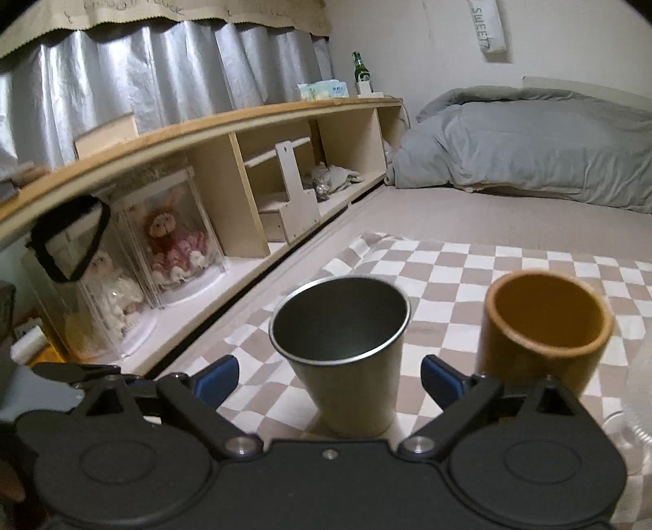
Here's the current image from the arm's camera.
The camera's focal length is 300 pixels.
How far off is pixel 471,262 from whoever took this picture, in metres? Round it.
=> 0.38m
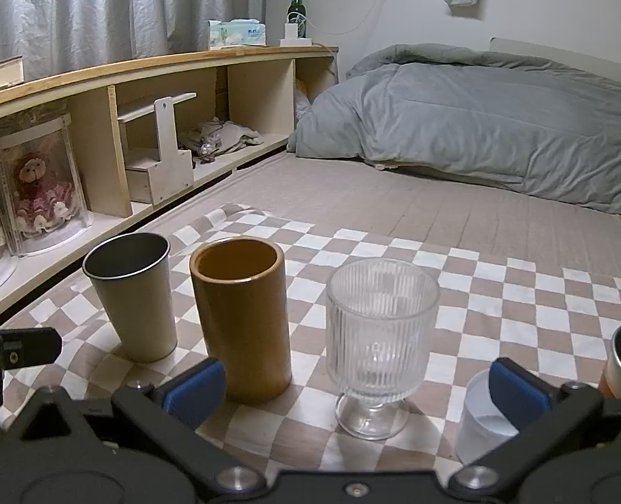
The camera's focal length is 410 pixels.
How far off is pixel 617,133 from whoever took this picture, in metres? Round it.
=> 0.88m
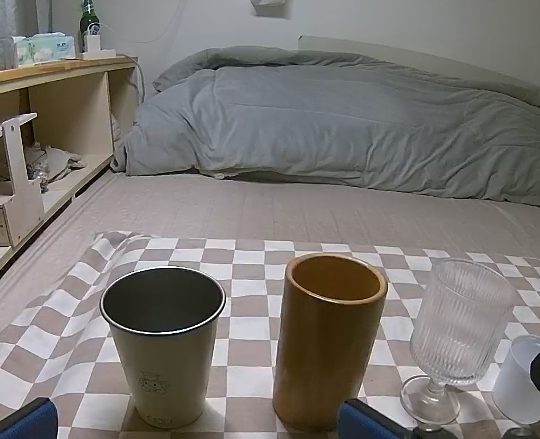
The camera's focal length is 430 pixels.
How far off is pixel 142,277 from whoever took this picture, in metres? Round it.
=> 0.30m
